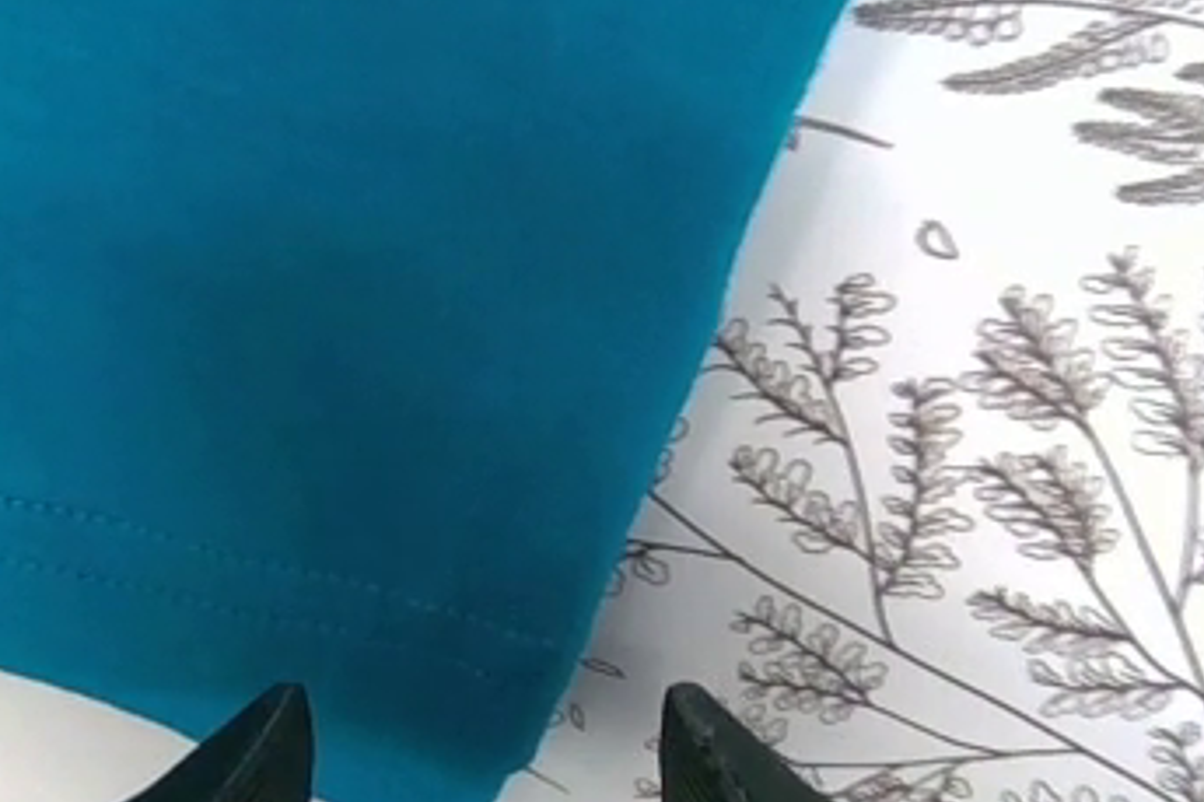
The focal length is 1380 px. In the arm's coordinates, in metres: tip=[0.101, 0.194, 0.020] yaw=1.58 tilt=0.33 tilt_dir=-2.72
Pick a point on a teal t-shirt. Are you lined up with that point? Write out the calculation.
Teal t-shirt: pixel (68, 183)
Where the gripper would land: (494, 664)
Gap right in the picture ≈ -0.042 m
Gap up in the picture ≈ 0.054 m
Picture right, in the arm's axes = (cos(yaw), sin(yaw)) = (cos(1.58), sin(1.58)) = (-0.009, 1.000)
Picture up, in the arm's axes = (-sin(yaw), cos(yaw)) = (-1.000, -0.009)
Move = gap right × picture right + gap up × picture up = -0.042 × (-0.009, 1.000) + 0.054 × (-1.000, -0.009) = (-0.054, -0.042) m
Target = tip + move = (0.101, 0.194) + (-0.054, -0.042) = (0.047, 0.152) m
Length of the move = √((-0.054)² + (-0.042)²) = 0.068 m
Lined up (within 0.02 m)? 0.068 ≥ 0.02, so no
